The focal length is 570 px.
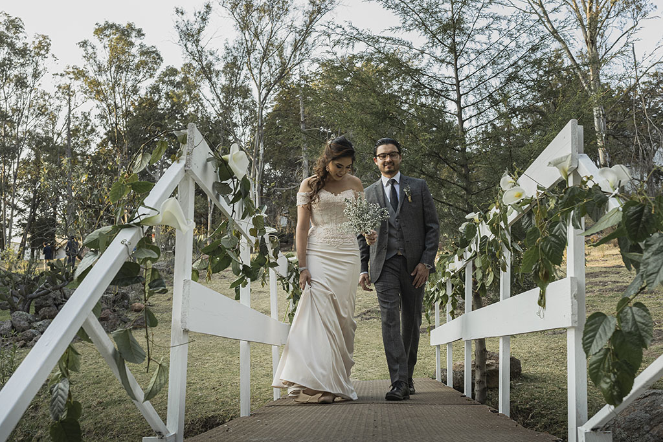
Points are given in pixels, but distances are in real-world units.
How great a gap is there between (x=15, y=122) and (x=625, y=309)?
2181 cm

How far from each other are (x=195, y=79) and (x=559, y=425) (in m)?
15.3

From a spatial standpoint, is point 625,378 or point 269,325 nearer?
point 625,378

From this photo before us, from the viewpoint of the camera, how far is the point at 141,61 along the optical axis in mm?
21844

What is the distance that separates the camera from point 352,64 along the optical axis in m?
6.80

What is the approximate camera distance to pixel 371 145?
6332mm

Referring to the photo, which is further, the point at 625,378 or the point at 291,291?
the point at 291,291

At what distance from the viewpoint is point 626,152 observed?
11.4 m

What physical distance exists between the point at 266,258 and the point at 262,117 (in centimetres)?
1387

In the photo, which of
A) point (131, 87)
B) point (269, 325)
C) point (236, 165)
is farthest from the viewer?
point (131, 87)

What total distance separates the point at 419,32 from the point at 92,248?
18.6ft

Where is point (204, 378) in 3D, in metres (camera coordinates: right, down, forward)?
(-1.47, 1.83, 6.64)

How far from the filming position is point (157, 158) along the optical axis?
1.72m

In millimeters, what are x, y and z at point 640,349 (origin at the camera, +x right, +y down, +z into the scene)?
(615, 256, 1137)

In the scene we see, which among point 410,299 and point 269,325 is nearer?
point 269,325

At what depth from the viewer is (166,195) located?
1.56 metres

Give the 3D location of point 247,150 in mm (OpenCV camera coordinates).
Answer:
(-2518, -2120, 17172)

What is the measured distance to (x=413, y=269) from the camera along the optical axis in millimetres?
4184

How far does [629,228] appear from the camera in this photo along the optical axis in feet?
3.93

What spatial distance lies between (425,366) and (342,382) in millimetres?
4185

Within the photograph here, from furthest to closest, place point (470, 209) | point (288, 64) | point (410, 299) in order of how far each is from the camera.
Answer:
1. point (288, 64)
2. point (470, 209)
3. point (410, 299)

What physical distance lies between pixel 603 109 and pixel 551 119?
3904mm

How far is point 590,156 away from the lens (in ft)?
22.2
